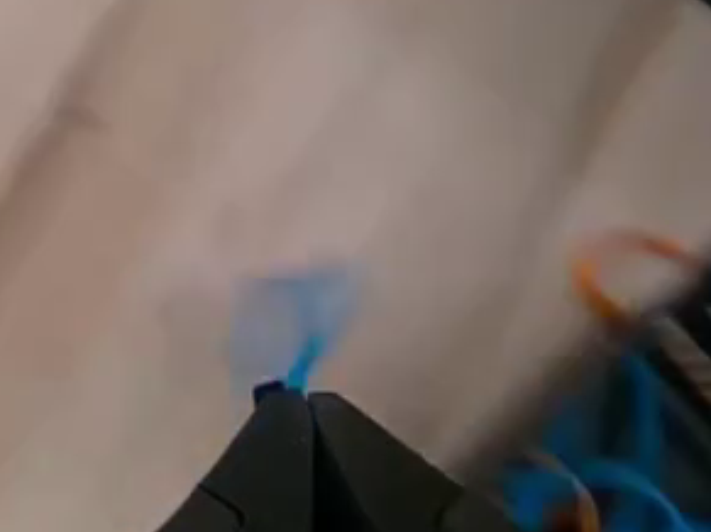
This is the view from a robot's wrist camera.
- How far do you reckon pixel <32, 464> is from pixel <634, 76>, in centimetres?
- about 20.2 cm
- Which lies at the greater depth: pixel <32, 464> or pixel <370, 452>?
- pixel <32, 464>
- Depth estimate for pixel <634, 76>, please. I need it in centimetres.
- about 24.6 cm
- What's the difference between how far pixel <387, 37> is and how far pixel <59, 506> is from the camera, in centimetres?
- about 3.2 cm
